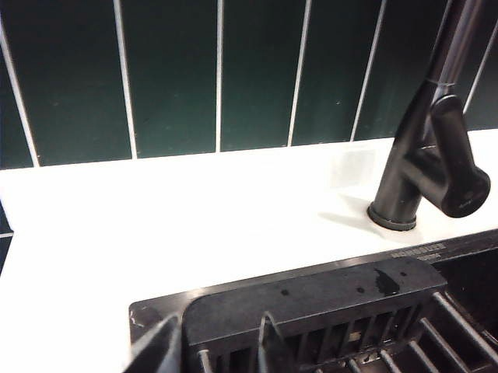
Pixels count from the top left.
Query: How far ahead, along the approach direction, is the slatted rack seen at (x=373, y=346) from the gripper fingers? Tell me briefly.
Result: That'd be 0.137 meters.
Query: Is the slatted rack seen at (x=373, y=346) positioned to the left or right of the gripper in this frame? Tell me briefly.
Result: Going by the photo, right.
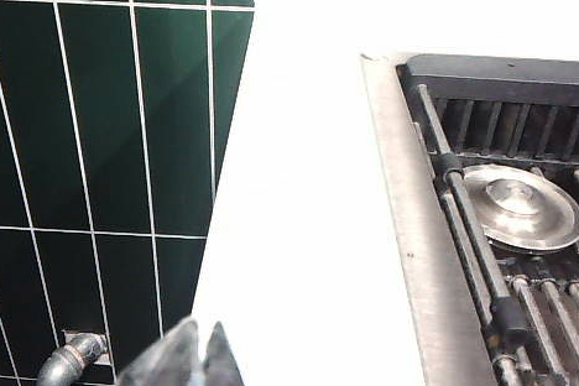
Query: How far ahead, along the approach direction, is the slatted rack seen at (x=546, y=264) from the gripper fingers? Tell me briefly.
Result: That'd be 0.191 meters.
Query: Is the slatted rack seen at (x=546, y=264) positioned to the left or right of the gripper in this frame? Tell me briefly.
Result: Going by the photo, right.
